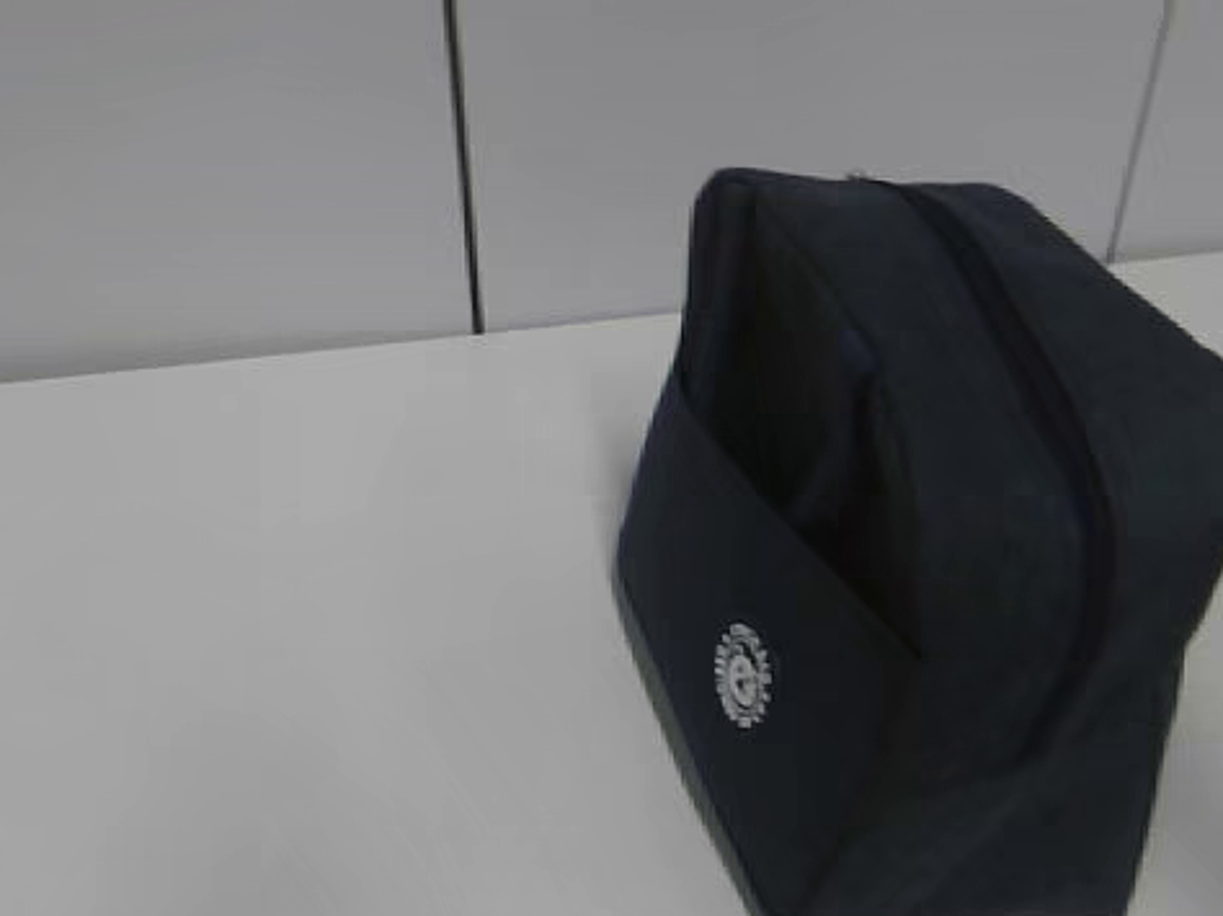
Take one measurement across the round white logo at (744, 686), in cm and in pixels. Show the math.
True size ≈ 3.2 cm
Edges: (744, 625), (744, 728)
Size in the image = 728 - 625 = 103 px
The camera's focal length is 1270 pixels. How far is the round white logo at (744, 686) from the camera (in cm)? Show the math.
Distance = focal length · true size / size in the image = 1270 · 3.2 / 103 = 39.5 cm
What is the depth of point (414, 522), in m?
0.57
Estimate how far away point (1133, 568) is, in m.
0.32
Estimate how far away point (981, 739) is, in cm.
33.2
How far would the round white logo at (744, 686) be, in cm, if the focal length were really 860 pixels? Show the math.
Distance = focal length · true size / size in the image = 860 · 3.2 / 103 = 26.7 cm
